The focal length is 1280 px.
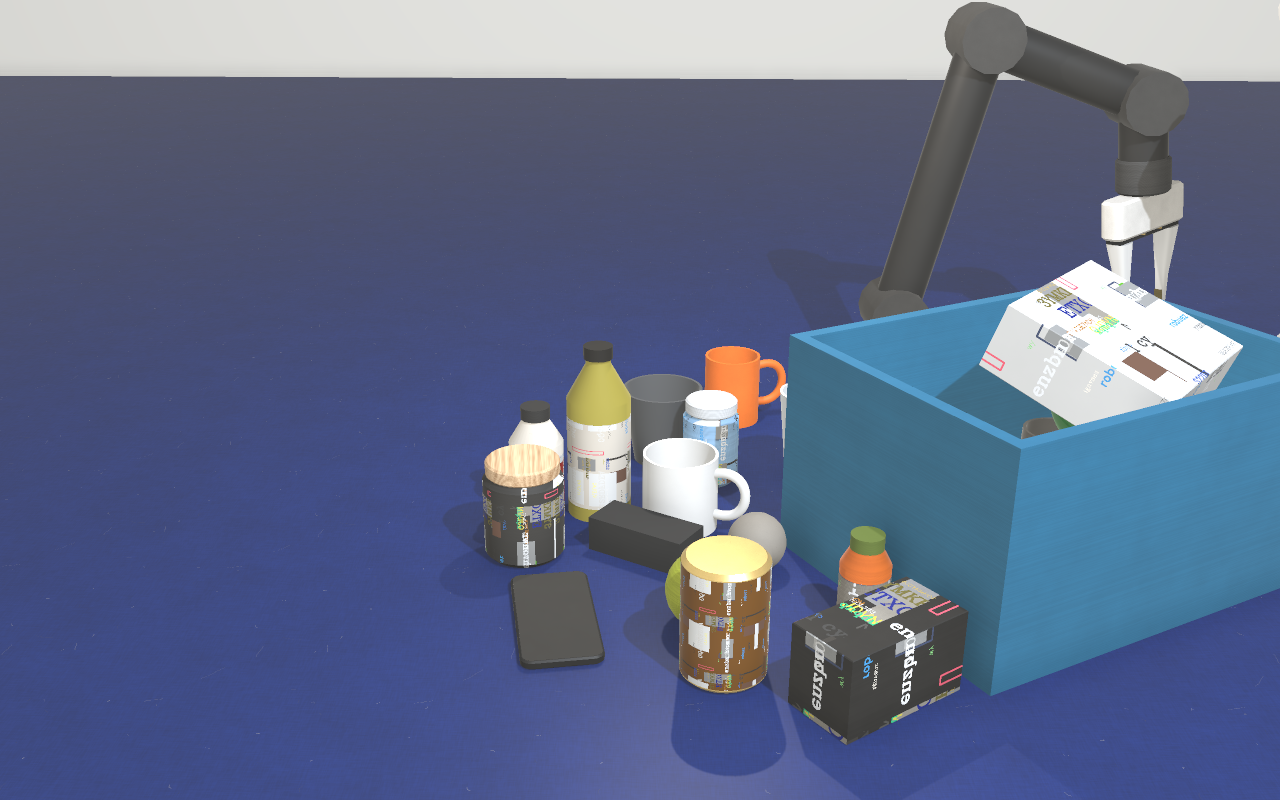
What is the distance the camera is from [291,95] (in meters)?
4.03

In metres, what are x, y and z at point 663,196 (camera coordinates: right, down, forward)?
(0.050, -0.434, 2.720)

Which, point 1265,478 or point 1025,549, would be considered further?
point 1265,478

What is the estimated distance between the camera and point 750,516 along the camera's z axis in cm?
121.1

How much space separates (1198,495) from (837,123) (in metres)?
2.63

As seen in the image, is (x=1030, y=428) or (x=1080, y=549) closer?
(x=1080, y=549)

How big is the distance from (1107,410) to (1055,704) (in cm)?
25.5

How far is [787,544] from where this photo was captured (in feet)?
4.16

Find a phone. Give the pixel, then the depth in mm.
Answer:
(556, 620), 1128 mm

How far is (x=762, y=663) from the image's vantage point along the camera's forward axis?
1.04 m

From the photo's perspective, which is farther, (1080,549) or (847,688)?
(1080,549)

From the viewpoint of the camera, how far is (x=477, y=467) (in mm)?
1445

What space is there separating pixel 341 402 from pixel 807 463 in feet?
2.24

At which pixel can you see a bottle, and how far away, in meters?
(598, 434), 1.282 meters

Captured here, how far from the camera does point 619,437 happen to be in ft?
4.24

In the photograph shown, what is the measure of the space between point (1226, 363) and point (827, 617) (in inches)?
18.17

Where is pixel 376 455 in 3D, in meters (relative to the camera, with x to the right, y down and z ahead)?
(-0.305, 0.064, 1.474)

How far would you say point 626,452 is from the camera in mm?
1307

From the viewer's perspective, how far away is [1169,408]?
1.03 metres
